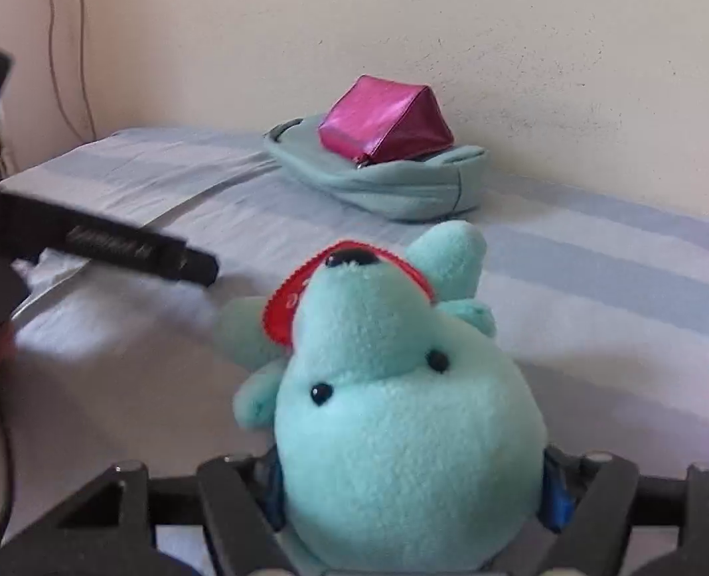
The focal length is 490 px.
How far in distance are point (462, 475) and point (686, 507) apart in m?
0.043

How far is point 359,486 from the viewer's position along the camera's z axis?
89mm

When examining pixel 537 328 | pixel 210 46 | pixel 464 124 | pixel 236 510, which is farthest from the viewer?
pixel 210 46

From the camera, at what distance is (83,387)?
0.627 feet

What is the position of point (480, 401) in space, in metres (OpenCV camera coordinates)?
(0.025, 0.023, 0.097)

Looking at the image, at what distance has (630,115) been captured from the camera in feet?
1.107

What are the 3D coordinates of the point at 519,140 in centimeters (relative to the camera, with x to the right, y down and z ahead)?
(14.1, -13.1, 40.3)

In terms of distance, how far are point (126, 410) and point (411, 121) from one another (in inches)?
10.82

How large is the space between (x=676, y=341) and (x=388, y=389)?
171 mm

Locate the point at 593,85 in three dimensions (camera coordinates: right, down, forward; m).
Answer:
(0.187, -0.168, 0.342)

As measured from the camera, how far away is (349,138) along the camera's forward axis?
1.160 ft

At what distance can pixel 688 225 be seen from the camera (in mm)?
307

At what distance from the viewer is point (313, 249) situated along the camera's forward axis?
27.7 cm

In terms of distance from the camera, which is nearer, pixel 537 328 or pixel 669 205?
pixel 537 328

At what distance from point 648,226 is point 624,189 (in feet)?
0.268

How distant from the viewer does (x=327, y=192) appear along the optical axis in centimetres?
34.2

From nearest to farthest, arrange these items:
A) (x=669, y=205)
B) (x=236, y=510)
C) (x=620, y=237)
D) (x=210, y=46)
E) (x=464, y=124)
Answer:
(x=236, y=510) < (x=620, y=237) < (x=669, y=205) < (x=464, y=124) < (x=210, y=46)

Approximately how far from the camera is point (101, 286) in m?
0.260

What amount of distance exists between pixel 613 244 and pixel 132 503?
292 millimetres

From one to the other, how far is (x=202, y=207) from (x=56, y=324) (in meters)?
0.144

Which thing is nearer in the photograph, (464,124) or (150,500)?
(150,500)

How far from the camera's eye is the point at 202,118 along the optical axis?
0.595 meters

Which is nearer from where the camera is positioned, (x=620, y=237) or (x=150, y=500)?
(x=150, y=500)
